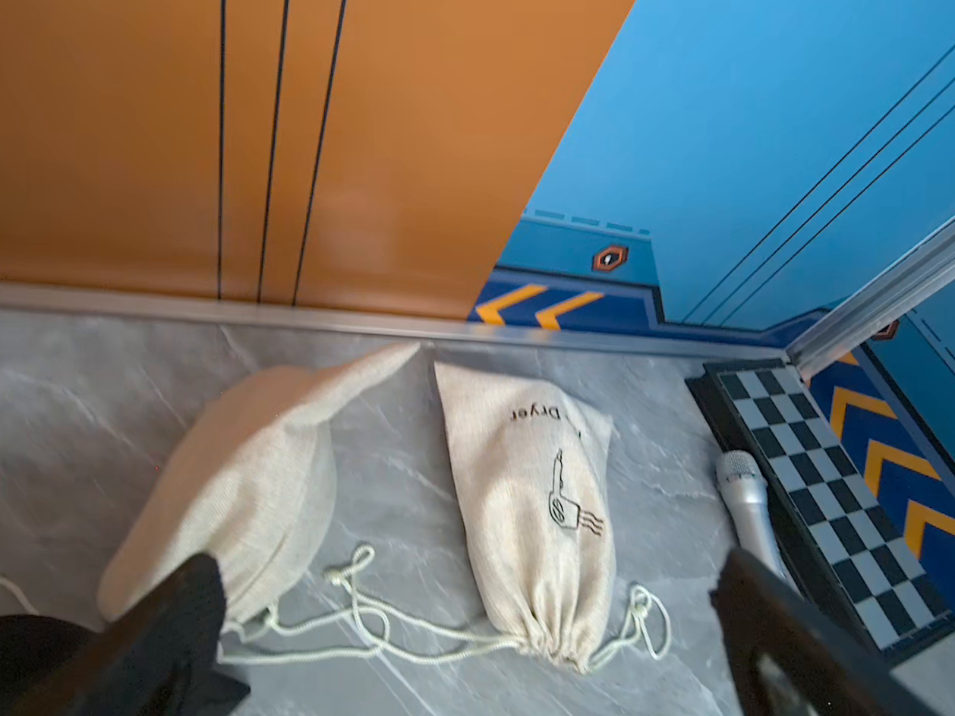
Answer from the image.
Sideways distance, fingertips to the beige cloth bag at pixel <525, 439>? Tell me briefly.
Probably 4.6 centimetres to the right.
What's the approach-axis offset to the beige cloth bag at pixel <525, 439> from the fingertips? Tell me briefly.
Around 28.0 centimetres to go.
